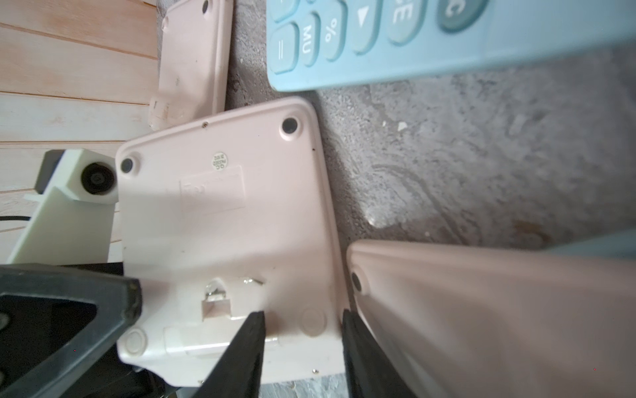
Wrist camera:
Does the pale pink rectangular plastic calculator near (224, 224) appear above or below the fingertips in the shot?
above

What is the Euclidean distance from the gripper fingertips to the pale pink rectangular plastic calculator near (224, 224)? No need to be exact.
roughly 0.05 metres

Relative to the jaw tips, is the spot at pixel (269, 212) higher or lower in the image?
higher

